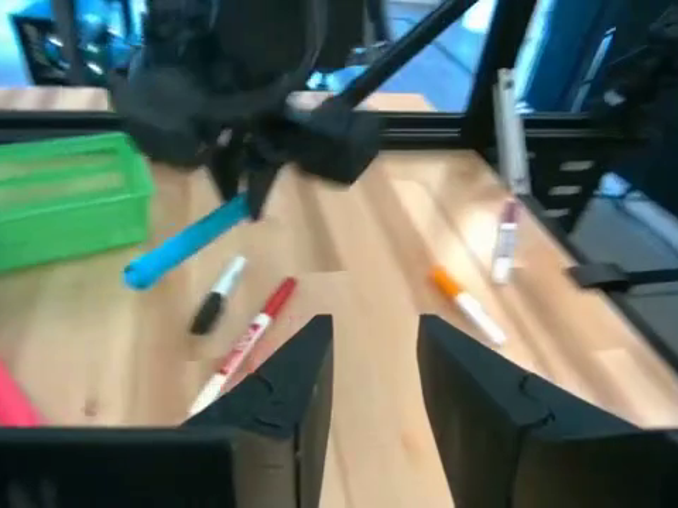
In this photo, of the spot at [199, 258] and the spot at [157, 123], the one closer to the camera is the spot at [157, 123].
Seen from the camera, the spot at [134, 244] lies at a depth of 402 millimetres.
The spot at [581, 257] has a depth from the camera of 457 millimetres.
